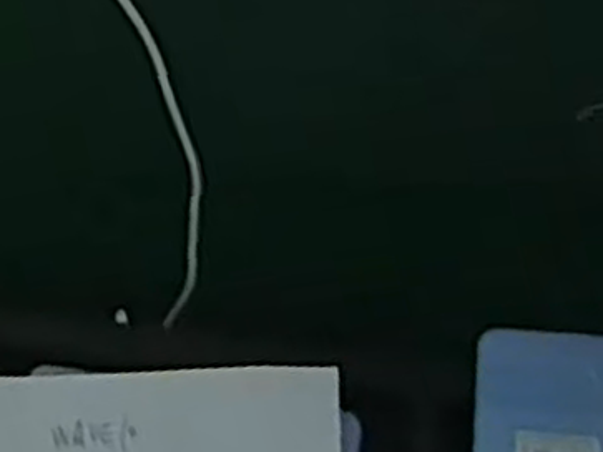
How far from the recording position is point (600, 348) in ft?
1.83

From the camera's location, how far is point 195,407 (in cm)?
56.6

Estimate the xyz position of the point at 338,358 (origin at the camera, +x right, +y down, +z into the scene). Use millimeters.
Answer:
(18, 66, 580)

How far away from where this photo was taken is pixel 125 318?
0.60 metres

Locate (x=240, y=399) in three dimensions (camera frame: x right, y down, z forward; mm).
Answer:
(-30, 84, 565)

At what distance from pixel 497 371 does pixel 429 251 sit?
6.9 cm

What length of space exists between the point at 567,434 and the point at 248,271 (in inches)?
6.83

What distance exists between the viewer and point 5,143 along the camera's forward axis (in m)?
0.60

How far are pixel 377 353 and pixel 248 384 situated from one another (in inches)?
2.60

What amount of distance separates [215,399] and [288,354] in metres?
0.04

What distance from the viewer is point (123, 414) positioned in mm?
568

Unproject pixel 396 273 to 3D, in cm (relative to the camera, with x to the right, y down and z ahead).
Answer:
(4.7, 2.4, 58.3)

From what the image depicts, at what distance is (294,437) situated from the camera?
552 mm

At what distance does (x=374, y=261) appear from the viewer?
1.921 ft

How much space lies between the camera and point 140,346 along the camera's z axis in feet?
1.93

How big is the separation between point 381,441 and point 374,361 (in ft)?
0.13

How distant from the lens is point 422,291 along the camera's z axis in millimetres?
583
